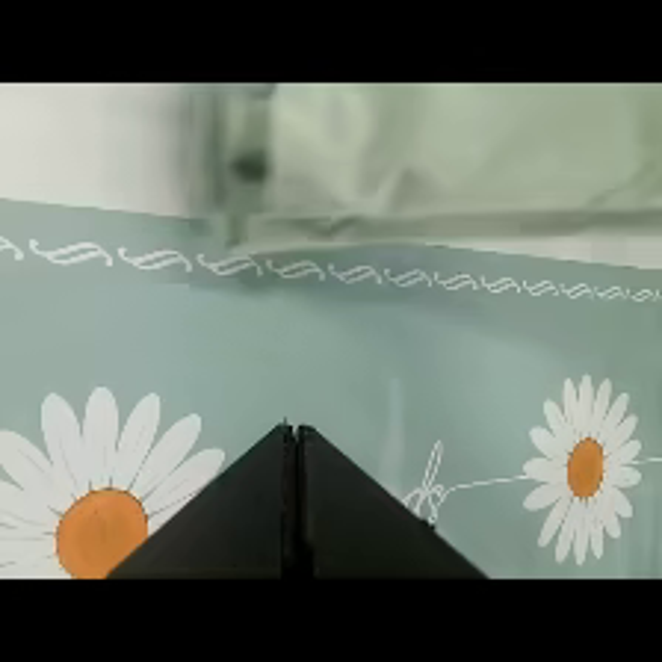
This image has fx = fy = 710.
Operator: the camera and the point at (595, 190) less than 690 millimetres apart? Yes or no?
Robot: yes
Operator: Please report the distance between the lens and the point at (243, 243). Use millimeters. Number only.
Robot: 315
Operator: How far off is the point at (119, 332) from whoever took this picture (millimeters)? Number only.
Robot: 286
